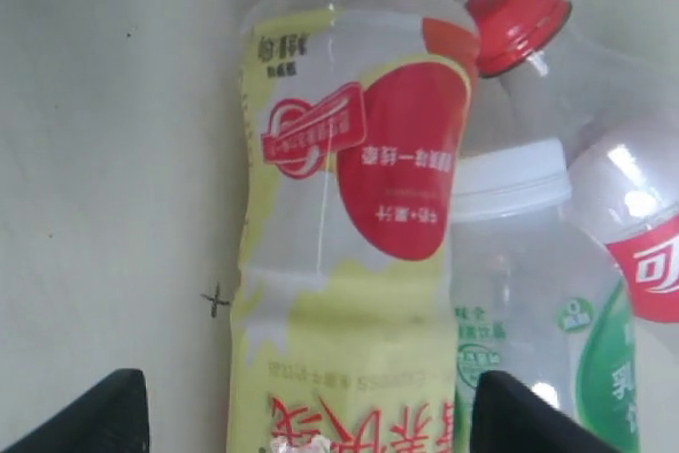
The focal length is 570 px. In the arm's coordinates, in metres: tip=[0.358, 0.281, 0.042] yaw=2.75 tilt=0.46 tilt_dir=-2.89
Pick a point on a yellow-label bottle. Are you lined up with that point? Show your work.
Yellow-label bottle: at (346, 346)
Going straight down, the gripper lands at: (312, 408)
Gap right in the picture ≈ 0.006 m
Gap up in the picture ≈ 0.013 m
Picture right, in the arm's axes = (cos(yaw), sin(yaw)) = (cos(2.75), sin(2.75)) = (-0.924, 0.382)
Picture up, in the arm's axes = (-sin(yaw), cos(yaw)) = (-0.382, -0.924)
Move = gap right × picture right + gap up × picture up = 0.006 × (-0.924, 0.382) + 0.013 × (-0.382, -0.924) = (-0.011, -0.010) m
Goal = tip + move = (0.358, 0.281) + (-0.011, -0.010) = (0.347, 0.271) m
Distance to move = √((-0.011)² + (-0.010)²) = 0.015 m
Lined up (within 0.02 m)? 0.015 < 0.02, so yes
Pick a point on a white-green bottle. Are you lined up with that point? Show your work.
White-green bottle: at (518, 346)
Going straight down, the gripper lands at: (312, 408)
Gap right in the picture ≈ 0.061 m
Gap up in the picture ≈ 0.008 m
Picture right, in the arm's axes = (cos(yaw), sin(yaw)) = (cos(2.75), sin(2.75)) = (-0.924, 0.382)
Picture up, in the arm's axes = (-sin(yaw), cos(yaw)) = (-0.382, -0.924)
Move = gap right × picture right + gap up × picture up = 0.061 × (-0.924, 0.382) + 0.008 × (-0.382, -0.924) = (-0.059, 0.016) m
Goal = tip + move = (0.358, 0.281) + (-0.059, 0.016) = (0.299, 0.297) m
Distance to move = √((-0.059)² + 0.016²) = 0.061 m
Lined up (within 0.02 m)? 0.061 ≥ 0.02, so no
